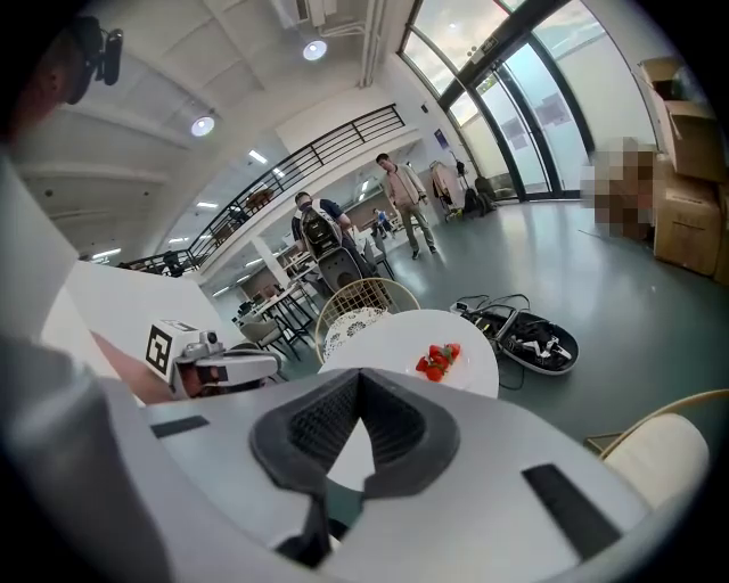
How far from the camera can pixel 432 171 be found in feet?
11.615

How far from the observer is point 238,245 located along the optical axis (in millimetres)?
4363

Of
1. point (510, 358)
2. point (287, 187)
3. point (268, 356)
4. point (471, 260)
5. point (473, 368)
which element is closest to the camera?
point (268, 356)

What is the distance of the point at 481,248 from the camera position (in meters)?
2.036

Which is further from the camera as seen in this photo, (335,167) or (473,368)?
(335,167)

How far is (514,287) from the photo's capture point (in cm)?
117.0

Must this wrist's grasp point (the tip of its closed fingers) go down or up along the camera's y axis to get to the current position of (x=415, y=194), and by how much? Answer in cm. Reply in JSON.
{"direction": "up", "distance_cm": 157.4}

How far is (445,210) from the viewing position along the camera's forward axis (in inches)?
161.55

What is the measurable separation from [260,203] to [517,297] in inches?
237.87

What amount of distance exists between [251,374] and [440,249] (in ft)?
10.269

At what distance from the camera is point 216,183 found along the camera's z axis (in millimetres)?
3899

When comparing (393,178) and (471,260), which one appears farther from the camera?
(393,178)

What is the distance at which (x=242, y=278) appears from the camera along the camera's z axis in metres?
5.463

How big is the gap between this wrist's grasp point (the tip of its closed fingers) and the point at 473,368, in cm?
29.6

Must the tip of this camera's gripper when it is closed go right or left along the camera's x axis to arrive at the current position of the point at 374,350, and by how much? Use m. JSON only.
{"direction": "right", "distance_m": 0.037}

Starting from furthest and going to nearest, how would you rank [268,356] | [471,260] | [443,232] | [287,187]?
[287,187] > [443,232] > [471,260] > [268,356]

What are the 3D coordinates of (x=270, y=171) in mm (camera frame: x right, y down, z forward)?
(-2570, -3239, 3846)

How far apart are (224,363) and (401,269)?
3051mm

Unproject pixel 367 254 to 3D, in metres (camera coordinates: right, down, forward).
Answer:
(0.037, -0.401, 1.965)

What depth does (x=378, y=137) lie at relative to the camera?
3538 millimetres

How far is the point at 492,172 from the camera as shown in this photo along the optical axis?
2.698 meters

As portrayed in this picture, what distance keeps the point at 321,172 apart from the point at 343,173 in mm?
552

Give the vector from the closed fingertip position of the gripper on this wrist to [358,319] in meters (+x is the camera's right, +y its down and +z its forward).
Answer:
(-0.024, 0.106, 0.784)

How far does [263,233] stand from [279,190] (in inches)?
53.53

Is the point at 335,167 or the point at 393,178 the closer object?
the point at 393,178

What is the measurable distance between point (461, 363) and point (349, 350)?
357 millimetres

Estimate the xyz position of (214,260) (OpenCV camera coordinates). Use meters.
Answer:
(-4.703, -0.910, 4.385)
